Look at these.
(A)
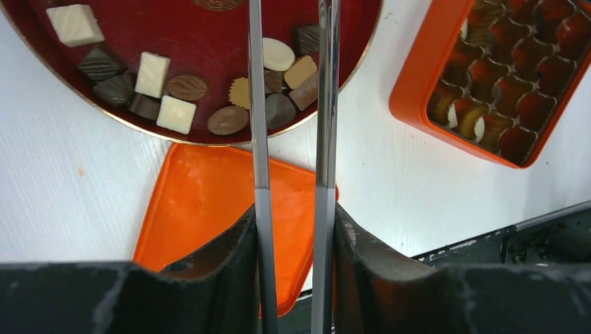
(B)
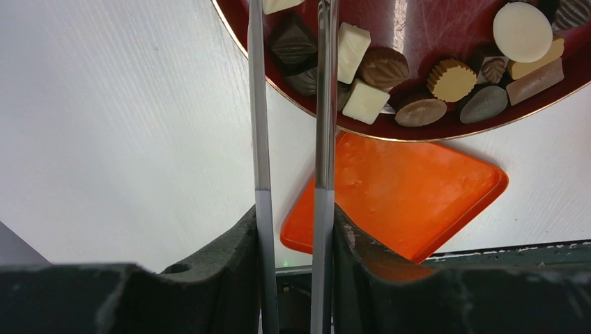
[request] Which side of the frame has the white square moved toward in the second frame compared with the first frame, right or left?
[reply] right
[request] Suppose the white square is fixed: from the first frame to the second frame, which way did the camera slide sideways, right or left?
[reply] left
